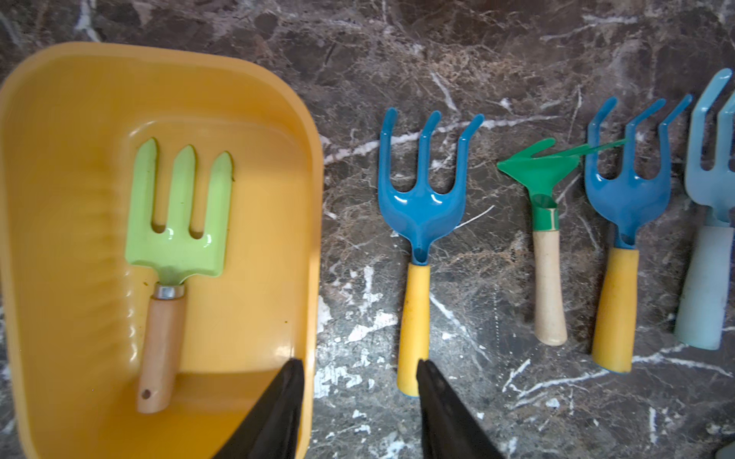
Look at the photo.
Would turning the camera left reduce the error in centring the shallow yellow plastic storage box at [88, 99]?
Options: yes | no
yes
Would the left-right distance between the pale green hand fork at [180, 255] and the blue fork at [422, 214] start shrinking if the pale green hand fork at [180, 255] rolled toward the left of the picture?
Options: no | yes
no
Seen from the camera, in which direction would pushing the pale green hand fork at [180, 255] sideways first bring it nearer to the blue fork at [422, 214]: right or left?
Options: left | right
right
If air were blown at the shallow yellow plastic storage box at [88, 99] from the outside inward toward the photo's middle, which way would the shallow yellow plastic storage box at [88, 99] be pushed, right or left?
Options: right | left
right
